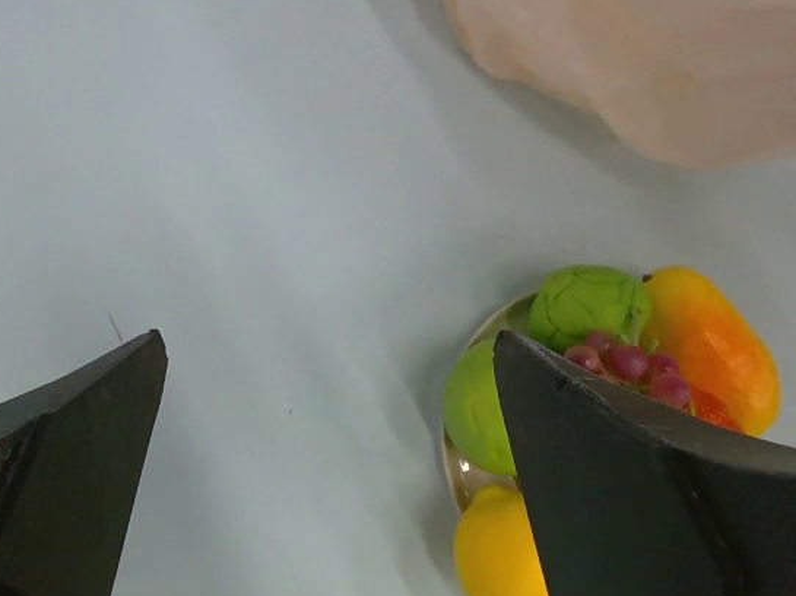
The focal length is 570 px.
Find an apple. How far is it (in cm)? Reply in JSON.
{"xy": [478, 411], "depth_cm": 31.0}
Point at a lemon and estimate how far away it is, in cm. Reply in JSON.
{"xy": [504, 568], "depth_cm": 29.7}
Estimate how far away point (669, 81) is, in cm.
32.4
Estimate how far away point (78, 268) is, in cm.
37.9
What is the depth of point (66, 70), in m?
0.409
